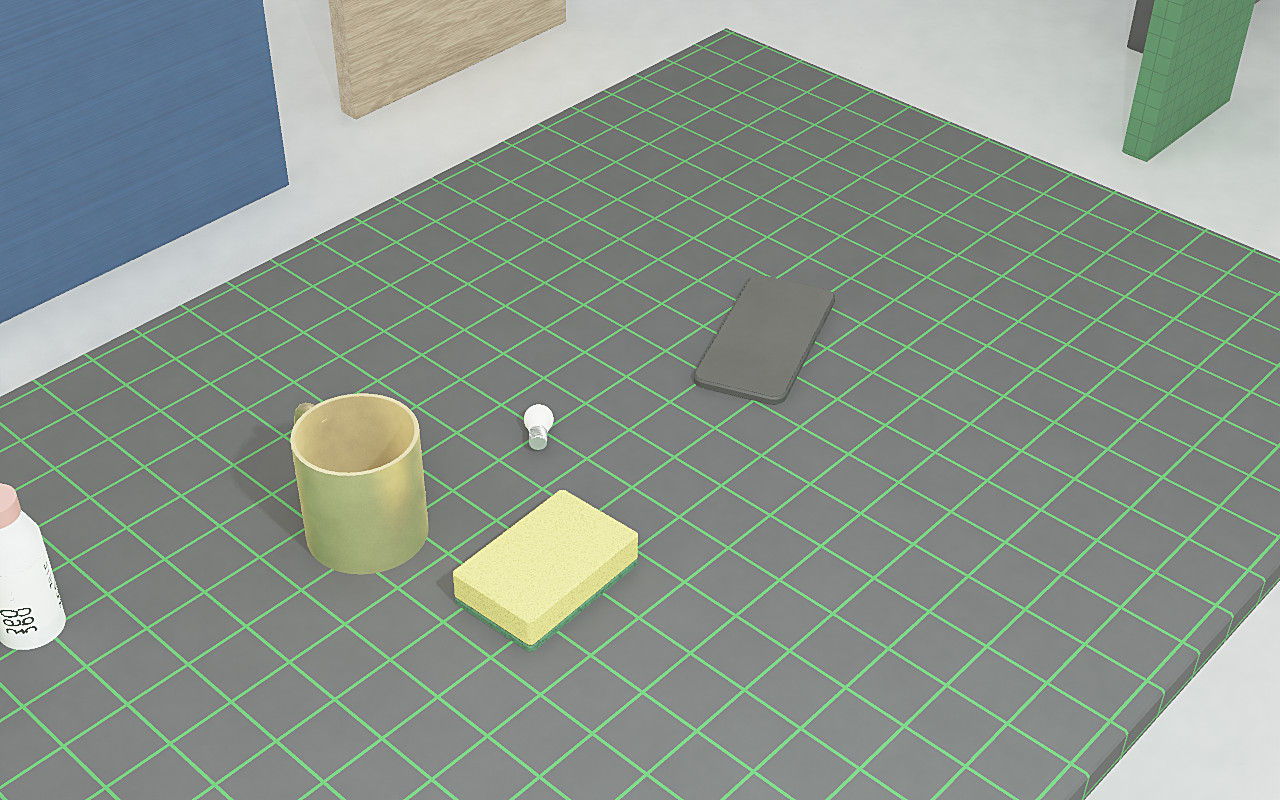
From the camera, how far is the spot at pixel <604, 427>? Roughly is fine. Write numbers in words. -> Fifty-one inches
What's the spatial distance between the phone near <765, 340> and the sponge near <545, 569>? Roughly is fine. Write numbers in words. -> Thirteen inches
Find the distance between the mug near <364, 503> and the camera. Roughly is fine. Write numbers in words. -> Forty-five inches
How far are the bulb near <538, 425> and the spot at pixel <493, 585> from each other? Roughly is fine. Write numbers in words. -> Seven inches
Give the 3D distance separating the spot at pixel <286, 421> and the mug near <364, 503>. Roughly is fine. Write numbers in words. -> Eight inches
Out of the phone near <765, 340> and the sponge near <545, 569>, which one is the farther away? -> The phone
